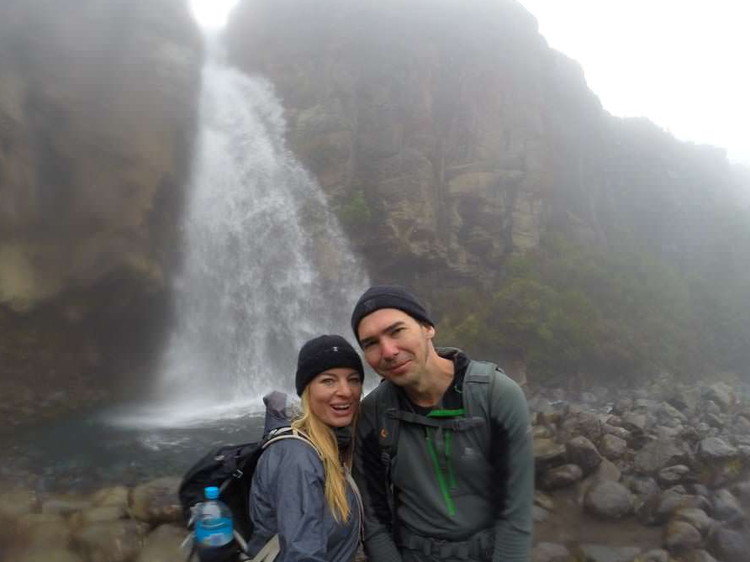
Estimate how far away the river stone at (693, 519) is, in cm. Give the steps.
Edges: (677, 509), (711, 527)
True size ≈ 36.7 cm
Apparent size = √((711 − 677)² + (527 − 509)²) = 38 px
Focal length ≈ 500 px
Distance from the camera = focal length × true size ÷ apparent size = 500 × 36.7 ÷ 38 = 482.9 cm
